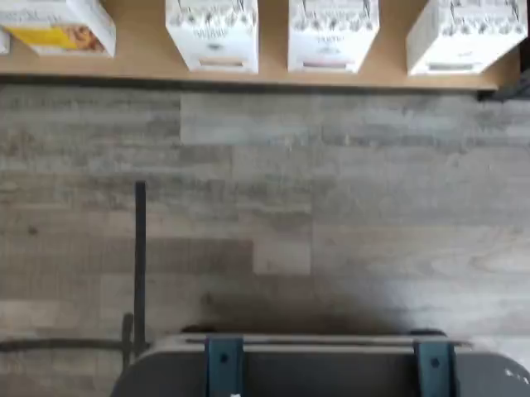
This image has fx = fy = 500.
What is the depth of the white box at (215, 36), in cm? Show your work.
True span: about 12.2 cm
Edge pixels: (171, 36), (257, 36)
Span in the image = 257 - 171 = 86 px
Depth = focal length * true span / span in the image = 500 * 12.2 / 86 = 70.9 cm
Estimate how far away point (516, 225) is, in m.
0.91
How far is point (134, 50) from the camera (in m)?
0.86
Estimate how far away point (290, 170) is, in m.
0.92
